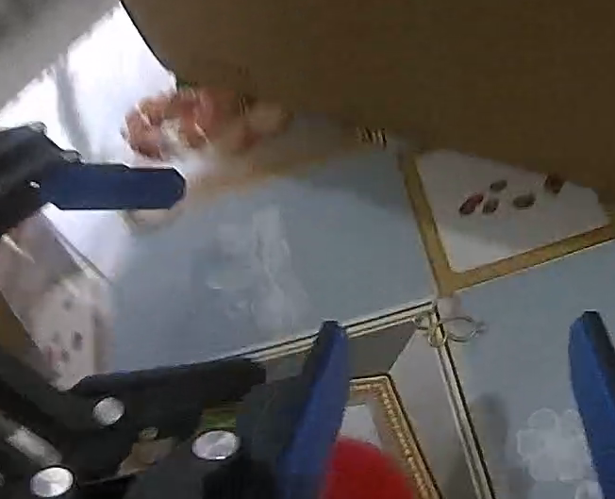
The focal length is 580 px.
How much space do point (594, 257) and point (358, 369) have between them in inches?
3.15

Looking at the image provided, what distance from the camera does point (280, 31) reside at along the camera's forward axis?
0.21 metres

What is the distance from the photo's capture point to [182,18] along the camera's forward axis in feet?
0.81

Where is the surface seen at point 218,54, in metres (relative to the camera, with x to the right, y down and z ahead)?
(-0.044, -0.087, 0.255)

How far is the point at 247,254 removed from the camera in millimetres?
218

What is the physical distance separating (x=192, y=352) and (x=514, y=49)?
14.5 cm

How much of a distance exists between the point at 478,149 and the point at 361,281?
62 millimetres

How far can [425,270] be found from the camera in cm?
18.4

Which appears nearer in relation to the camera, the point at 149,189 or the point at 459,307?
the point at 459,307

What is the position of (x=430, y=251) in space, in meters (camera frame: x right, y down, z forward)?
(0.040, 0.001, 0.187)

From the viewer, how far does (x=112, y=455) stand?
5.08 inches

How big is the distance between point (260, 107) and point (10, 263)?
0.16 m

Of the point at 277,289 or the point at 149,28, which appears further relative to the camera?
the point at 149,28

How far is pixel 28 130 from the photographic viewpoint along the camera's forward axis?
0.21 metres

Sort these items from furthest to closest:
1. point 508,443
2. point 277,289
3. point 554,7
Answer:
point 277,289, point 508,443, point 554,7

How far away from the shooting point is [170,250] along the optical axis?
0.775 feet

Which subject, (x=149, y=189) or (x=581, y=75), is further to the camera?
(x=149, y=189)

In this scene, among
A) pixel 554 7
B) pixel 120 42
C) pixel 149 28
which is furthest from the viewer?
pixel 120 42

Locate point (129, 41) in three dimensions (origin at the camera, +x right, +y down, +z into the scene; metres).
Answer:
(-0.128, -0.136, 0.370)

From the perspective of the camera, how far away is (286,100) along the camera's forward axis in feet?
0.83

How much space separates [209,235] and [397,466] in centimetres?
12.0

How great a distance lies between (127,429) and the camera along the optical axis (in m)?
0.14

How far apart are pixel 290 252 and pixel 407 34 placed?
87mm
